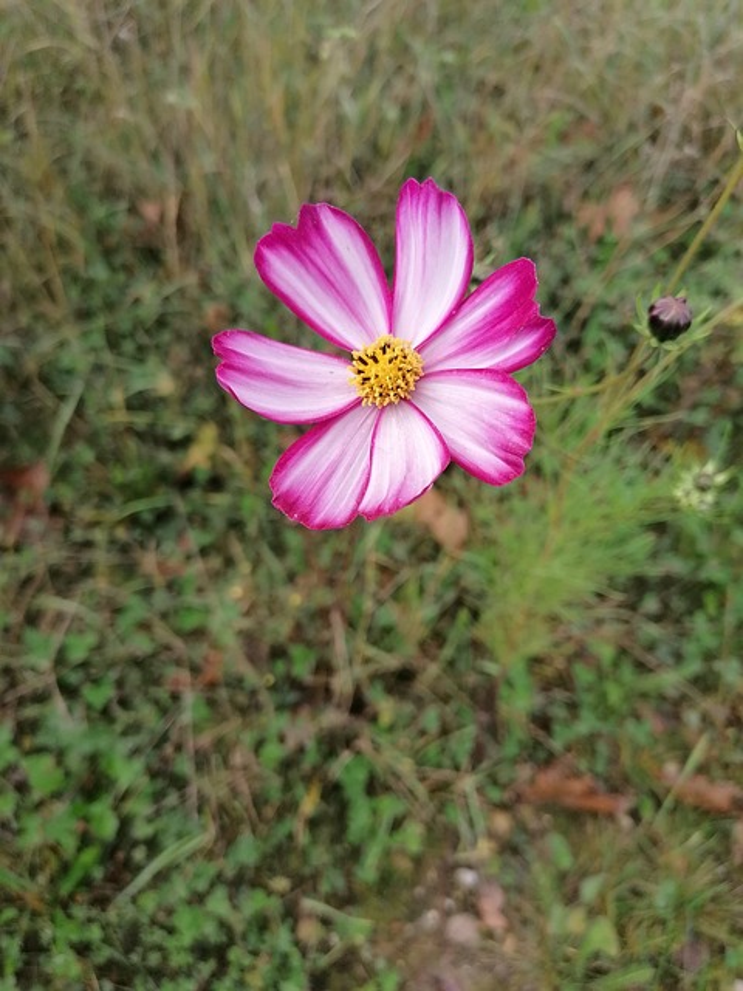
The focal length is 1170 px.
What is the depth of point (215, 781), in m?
0.360
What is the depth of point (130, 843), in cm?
35.3
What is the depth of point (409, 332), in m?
0.251
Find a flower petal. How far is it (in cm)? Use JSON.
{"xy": [429, 260], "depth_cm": 24.1}
